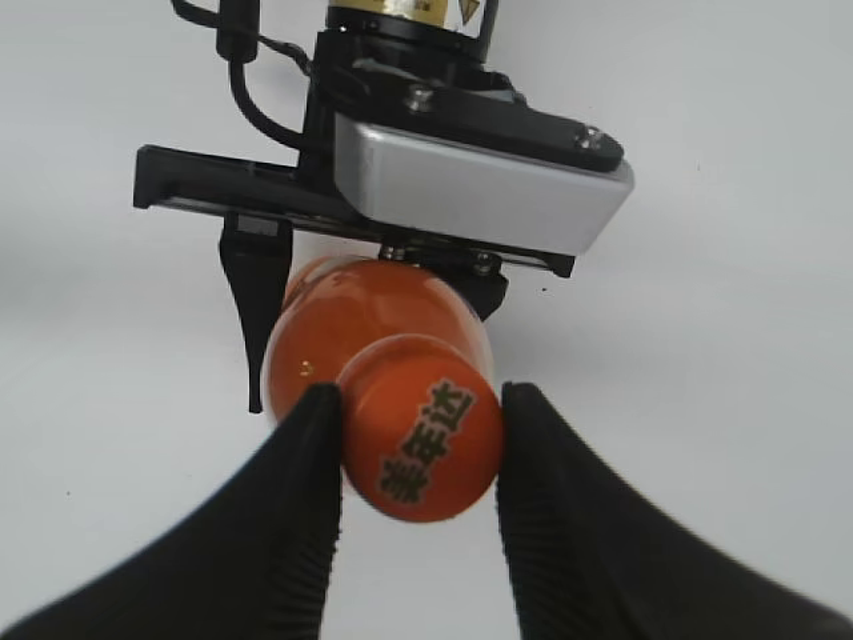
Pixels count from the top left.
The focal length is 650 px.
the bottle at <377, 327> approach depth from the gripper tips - 34 mm.
